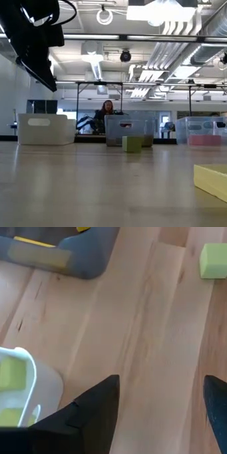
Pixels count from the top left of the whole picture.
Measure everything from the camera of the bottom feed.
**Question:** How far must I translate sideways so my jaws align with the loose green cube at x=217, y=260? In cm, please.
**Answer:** Right: 7.1 cm

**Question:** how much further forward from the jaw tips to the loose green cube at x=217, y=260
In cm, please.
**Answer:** 16.6 cm

